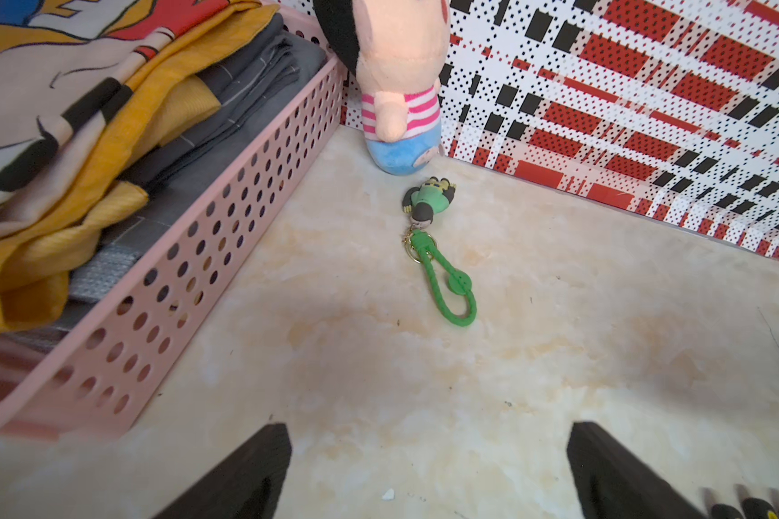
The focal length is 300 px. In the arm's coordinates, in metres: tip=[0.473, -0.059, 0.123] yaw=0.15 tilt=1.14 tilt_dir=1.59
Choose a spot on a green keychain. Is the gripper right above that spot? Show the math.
Green keychain: at (442, 271)
Spot straight below the gripper: (378, 474)
Offset right in the image ≈ 0.044 m
Offset up in the image ≈ 0.146 m
Image right, in the arm's axes = (cos(yaw), sin(yaw)) = (cos(0.15), sin(0.15)) = (0.989, 0.149)
Image up, in the arm's axes = (-sin(yaw), cos(yaw)) = (-0.149, 0.989)
Move = offset right × image right + offset up × image up = 0.044 × (0.989, 0.149) + 0.146 × (-0.149, 0.989) = (0.022, 0.151) m
Goal = tip + move = (0.473, -0.059) + (0.022, 0.151) = (0.495, 0.092) m
Length of the move = √(0.022² + 0.151²) = 0.153 m
Lined up (within 0.02 m)? 0.153 ≥ 0.02, so no
